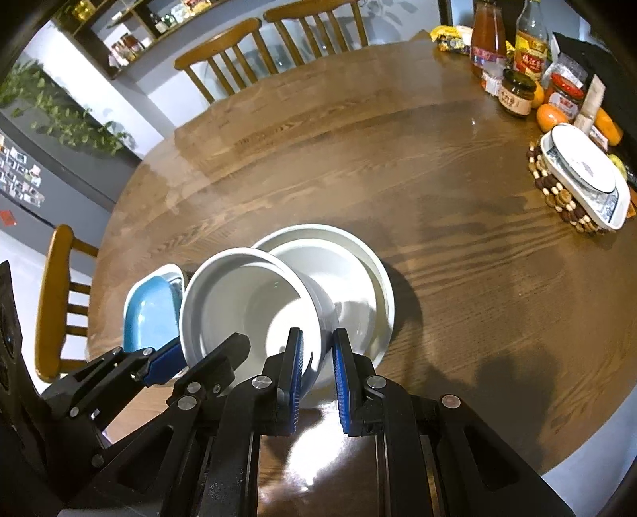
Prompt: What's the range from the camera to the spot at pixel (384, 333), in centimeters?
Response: The spot at pixel (384, 333) appears at a camera distance of 15 centimeters.

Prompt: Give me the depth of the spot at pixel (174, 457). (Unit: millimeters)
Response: The depth of the spot at pixel (174, 457) is 42 millimeters.

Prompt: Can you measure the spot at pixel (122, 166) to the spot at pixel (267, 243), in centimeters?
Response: The distance of the spot at pixel (122, 166) from the spot at pixel (267, 243) is about 149 centimeters.

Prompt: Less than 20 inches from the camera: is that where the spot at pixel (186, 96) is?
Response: nope

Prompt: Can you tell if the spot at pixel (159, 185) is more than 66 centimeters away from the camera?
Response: nope

